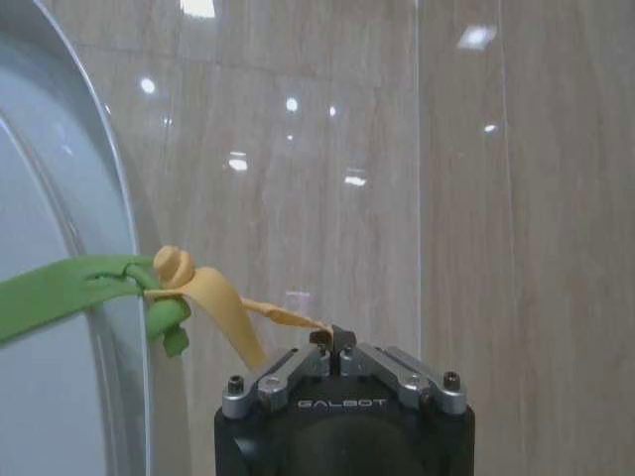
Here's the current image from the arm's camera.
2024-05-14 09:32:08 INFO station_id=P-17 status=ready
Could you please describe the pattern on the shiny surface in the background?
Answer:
It has a light brown, wood-like or stone-like grain with fine streaks.
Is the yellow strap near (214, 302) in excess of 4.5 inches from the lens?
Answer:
yes
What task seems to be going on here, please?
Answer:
Pulling on a knotted stretchy band
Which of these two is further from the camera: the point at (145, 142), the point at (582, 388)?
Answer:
the point at (145, 142)
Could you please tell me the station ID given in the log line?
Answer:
P-17
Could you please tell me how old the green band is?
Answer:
I'm sorry, but the photo doesn't show how old the green band is.
